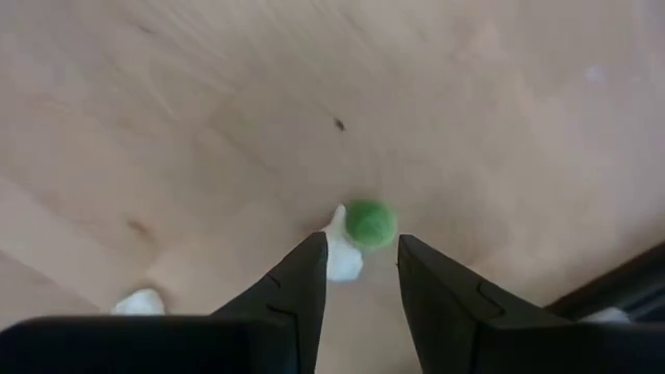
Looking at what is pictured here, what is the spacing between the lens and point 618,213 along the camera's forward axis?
0.197 metres

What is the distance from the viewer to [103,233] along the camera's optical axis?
196 millimetres

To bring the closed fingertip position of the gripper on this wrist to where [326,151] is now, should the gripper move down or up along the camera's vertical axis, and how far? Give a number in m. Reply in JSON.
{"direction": "up", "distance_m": 0.038}

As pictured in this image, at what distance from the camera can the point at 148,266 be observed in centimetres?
20.7

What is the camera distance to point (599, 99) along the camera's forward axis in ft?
0.551

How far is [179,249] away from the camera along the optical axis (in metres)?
0.202

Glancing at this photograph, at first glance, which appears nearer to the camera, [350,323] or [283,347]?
[283,347]

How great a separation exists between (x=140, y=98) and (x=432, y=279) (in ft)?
0.520

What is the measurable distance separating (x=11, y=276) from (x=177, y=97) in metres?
0.166

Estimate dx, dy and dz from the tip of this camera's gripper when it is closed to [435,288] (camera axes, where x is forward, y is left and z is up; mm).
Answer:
(-33, -13, -4)

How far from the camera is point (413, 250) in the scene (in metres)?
0.092

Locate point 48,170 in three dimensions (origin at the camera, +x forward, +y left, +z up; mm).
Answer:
(178, 153, 9)

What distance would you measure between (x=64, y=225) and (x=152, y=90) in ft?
0.334

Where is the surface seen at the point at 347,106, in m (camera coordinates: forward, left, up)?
(0.167, -0.007, 0.041)

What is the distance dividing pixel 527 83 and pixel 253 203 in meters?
0.154

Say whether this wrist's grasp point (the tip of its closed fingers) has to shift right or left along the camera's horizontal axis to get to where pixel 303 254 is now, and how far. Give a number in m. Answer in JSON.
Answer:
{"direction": "left", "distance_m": 0.018}

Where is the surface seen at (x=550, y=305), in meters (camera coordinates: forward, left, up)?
(0.227, -0.146, -0.080)

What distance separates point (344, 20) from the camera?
0.150 meters

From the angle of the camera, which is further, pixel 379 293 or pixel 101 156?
pixel 379 293

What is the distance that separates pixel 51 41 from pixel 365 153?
15.4 centimetres

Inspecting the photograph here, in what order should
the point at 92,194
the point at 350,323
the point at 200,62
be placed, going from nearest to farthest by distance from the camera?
the point at 200,62 → the point at 92,194 → the point at 350,323

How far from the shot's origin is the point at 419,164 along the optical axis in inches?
7.15

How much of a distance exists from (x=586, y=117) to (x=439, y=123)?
77mm

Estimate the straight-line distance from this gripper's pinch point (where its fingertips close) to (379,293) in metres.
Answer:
0.124

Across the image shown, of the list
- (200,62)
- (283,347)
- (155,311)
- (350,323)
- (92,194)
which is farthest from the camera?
(350,323)

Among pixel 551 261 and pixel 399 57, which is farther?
pixel 551 261

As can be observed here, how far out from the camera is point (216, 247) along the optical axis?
202 mm
